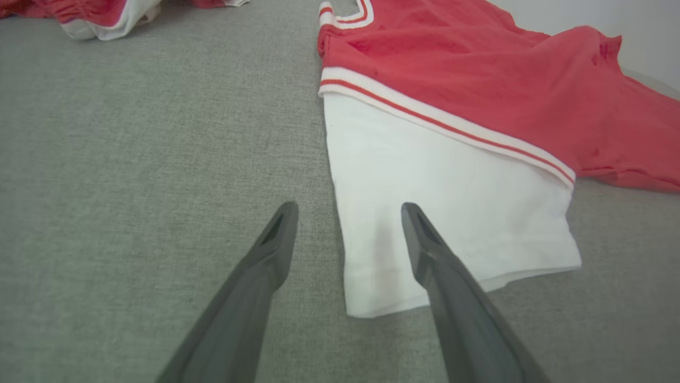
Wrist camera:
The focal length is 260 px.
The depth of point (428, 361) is 10 cm.
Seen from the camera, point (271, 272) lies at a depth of 8 cm.
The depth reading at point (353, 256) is 11 cm.
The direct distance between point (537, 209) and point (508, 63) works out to 12 cm.
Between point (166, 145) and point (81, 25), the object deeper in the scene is point (81, 25).
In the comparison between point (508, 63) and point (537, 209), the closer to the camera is point (537, 209).
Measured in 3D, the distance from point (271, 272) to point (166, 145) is 9 cm.
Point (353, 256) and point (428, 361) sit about 5 cm from each other.
